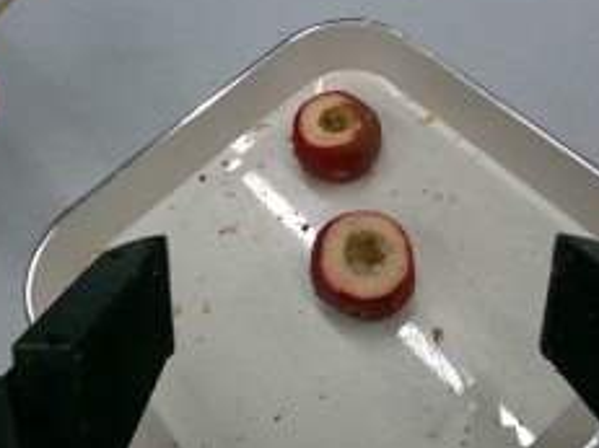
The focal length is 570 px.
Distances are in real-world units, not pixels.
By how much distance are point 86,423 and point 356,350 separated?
105mm

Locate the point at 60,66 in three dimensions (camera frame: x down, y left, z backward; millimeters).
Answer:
(-67, 102, -242)

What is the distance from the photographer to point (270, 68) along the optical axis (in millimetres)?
199

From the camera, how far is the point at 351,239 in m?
0.16

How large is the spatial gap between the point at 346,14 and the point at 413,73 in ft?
0.16

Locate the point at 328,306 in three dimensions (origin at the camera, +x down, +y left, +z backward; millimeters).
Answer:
(25, -9, -169)

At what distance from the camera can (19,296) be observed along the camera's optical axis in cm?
19.4

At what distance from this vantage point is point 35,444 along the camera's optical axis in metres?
0.07

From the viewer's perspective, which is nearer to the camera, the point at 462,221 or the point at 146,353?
the point at 146,353

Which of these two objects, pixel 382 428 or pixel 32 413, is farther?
pixel 382 428

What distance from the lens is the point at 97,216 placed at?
0.19 metres

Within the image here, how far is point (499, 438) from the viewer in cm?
14.5

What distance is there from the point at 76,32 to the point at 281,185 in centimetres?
13.0

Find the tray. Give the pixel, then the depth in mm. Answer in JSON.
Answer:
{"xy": [187, 164], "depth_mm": 197}

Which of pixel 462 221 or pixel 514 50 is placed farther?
pixel 514 50

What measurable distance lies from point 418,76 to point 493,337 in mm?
90

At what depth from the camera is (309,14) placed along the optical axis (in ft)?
0.75

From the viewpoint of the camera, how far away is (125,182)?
187mm
